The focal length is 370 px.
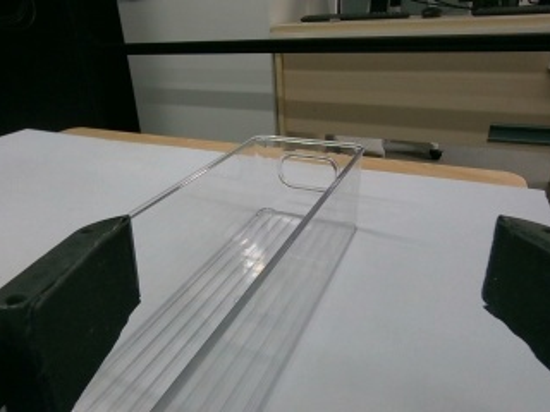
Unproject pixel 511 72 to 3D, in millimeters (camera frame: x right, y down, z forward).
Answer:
(762, -430, 1194)

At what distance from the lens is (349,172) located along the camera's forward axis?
0.831ft

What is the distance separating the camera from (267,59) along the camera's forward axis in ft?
4.909

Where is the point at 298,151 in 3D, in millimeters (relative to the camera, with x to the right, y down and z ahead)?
(20, -46, 321)

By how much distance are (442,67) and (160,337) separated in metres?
1.348

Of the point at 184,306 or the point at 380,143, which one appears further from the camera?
the point at 380,143

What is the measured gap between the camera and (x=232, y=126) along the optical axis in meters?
1.703

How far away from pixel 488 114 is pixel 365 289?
1.288 metres

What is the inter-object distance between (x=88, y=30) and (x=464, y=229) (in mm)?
1614

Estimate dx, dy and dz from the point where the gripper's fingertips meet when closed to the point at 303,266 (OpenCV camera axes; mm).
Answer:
(6, 26, 84)

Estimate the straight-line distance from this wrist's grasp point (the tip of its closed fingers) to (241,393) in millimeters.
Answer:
88

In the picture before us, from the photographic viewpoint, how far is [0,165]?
1.692ft

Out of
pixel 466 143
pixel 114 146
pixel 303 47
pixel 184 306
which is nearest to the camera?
pixel 184 306

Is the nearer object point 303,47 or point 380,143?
point 303,47

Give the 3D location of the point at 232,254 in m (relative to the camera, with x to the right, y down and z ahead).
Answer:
(-0.033, 0.038, 0.294)

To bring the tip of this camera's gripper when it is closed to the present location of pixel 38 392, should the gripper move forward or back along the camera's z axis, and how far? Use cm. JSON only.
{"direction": "back", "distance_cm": 5.3}

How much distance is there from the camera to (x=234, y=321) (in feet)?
0.441

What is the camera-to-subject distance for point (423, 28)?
1259mm

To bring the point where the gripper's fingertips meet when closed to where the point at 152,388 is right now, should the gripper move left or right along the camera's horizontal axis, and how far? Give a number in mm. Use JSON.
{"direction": "left", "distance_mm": 72}

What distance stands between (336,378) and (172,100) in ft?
5.816

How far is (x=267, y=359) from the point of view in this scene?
0.578 feet

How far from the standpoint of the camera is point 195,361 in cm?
11.5

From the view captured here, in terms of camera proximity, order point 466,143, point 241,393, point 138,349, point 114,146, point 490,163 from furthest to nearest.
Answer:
point 490,163 → point 466,143 → point 114,146 → point 138,349 → point 241,393

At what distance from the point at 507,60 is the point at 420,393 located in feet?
4.370

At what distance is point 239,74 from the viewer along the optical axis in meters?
1.575

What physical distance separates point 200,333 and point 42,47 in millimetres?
1605

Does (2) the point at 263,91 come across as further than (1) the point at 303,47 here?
Yes
